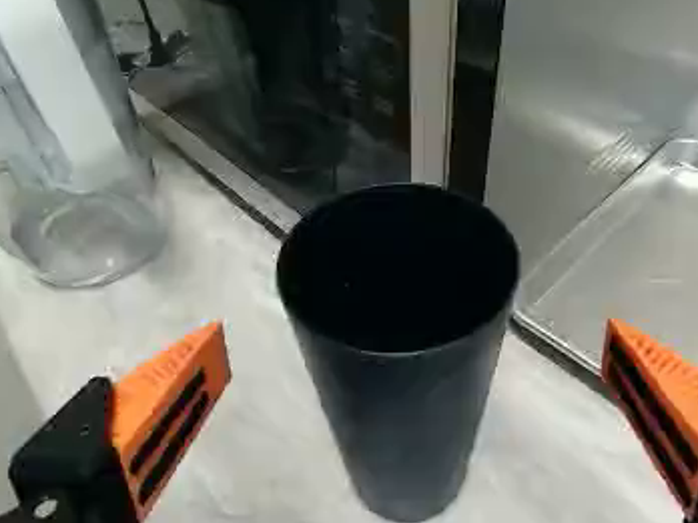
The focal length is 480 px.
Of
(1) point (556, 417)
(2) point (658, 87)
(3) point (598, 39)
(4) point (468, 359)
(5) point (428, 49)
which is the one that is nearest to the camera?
(4) point (468, 359)

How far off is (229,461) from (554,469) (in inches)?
7.70

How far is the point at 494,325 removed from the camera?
15.4 centimetres

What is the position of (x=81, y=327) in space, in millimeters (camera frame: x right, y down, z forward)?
(-201, 49, 399)

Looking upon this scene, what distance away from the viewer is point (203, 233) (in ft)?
1.509

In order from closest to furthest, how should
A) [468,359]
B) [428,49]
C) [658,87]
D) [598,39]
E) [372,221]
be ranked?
[468,359] → [428,49] → [372,221] → [598,39] → [658,87]

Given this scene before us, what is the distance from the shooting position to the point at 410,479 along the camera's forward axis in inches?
8.70

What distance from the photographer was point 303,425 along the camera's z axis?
0.327 m

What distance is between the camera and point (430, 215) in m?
0.209

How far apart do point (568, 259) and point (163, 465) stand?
32.5cm

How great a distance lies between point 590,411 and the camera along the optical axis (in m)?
0.297

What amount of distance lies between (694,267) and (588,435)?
7.42 inches

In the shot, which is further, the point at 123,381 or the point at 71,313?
the point at 71,313

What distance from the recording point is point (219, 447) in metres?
0.321

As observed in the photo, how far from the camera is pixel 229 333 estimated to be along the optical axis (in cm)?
38.4

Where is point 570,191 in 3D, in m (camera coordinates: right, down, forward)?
(0.157, -0.049, 0.321)

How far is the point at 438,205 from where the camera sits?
204 mm

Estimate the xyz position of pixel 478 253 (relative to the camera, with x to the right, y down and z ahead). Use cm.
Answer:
(5.5, -0.3, 19.7)

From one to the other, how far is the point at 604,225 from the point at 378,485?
299 mm

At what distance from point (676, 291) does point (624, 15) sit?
22.2 cm

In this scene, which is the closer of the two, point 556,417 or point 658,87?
point 556,417

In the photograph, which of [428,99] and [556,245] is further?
[556,245]

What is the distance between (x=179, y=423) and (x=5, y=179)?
283 mm
